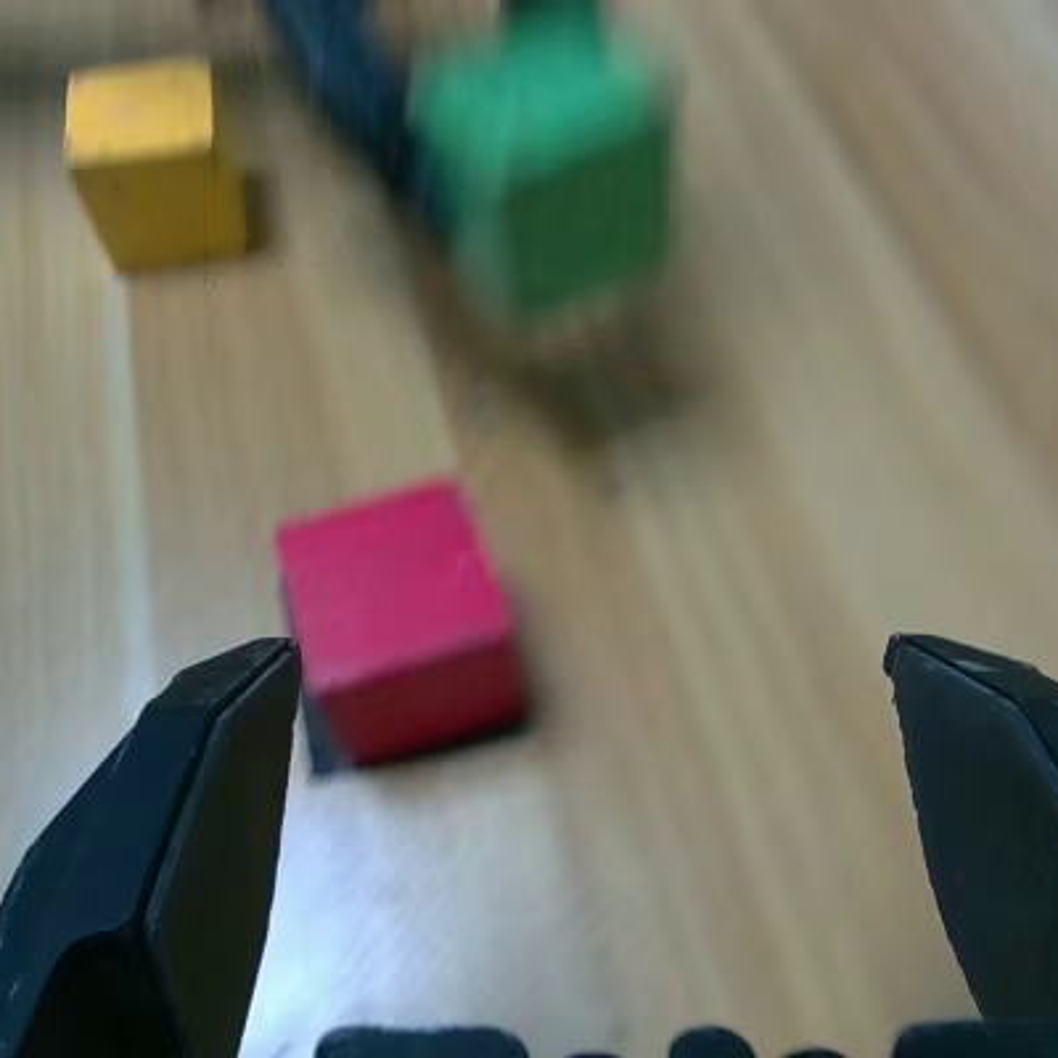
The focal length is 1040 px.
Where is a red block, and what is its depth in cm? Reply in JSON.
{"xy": [398, 601], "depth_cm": 20.0}
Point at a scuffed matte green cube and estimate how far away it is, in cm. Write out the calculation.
Position in the image: (543, 120)
Opposite edges: (448, 189), (674, 123)
Apparent size = sqrt((674 - 448)^2 + (189 - 123)^2) = 235 px
Actual size: about 4.7 cm
Distance from the camera = focal length * actual size / apparent size = 1040 * 4.7 / 235 = 20.8 cm
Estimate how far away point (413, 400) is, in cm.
27.4
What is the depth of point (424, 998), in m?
0.20
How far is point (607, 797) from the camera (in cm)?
21.8
